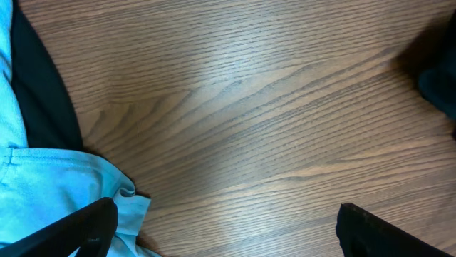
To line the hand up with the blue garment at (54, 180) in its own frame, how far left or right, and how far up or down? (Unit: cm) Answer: left: 16.6 centimeters; down: 6.8 centimeters
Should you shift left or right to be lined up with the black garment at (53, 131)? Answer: left
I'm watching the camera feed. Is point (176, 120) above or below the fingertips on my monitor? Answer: above
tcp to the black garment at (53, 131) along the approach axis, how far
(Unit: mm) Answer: 127 millimeters
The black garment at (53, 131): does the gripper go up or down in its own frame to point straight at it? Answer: down
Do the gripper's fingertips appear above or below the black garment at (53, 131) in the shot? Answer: below
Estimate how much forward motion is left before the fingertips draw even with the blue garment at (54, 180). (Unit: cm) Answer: 10.3 centimeters
